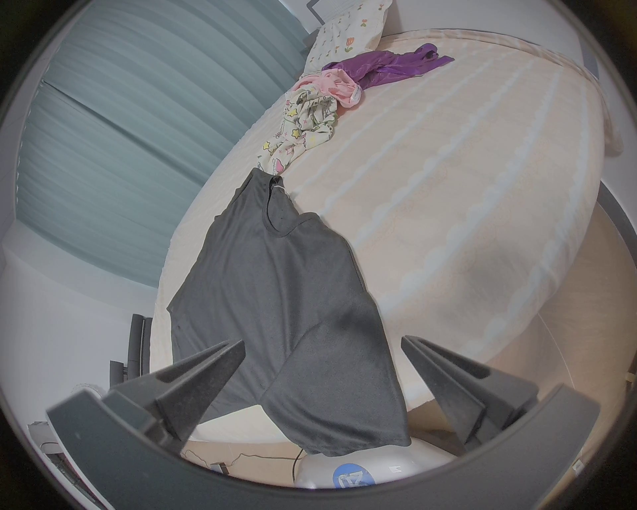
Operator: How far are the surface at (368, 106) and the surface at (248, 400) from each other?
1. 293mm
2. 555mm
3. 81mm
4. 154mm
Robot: 2. 555mm
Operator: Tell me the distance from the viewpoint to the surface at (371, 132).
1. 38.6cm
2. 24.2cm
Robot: 2. 24.2cm
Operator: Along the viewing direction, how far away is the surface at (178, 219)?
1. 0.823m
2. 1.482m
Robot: 2. 1.482m
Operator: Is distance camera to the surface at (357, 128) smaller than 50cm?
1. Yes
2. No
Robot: 1. Yes
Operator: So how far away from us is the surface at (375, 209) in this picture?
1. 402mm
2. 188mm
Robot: 2. 188mm
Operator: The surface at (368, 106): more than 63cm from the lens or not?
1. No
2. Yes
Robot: 1. No
